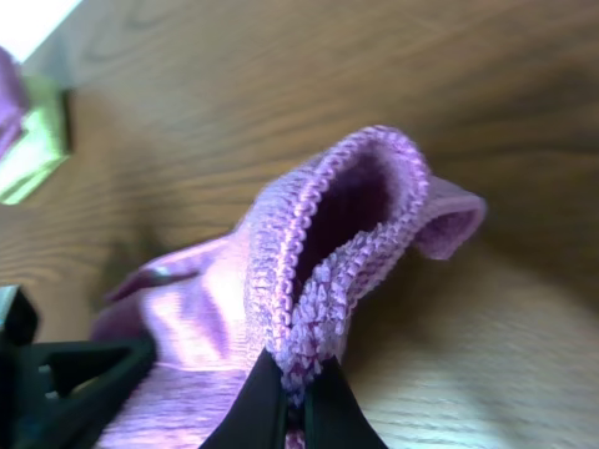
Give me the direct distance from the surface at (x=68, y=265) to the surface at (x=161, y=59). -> 8.6 in
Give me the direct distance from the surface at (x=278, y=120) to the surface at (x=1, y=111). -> 13.9 in
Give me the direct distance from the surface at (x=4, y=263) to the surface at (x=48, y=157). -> 7.2 in
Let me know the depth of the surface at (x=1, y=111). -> 16.5 in
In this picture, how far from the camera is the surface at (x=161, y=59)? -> 13.7 in
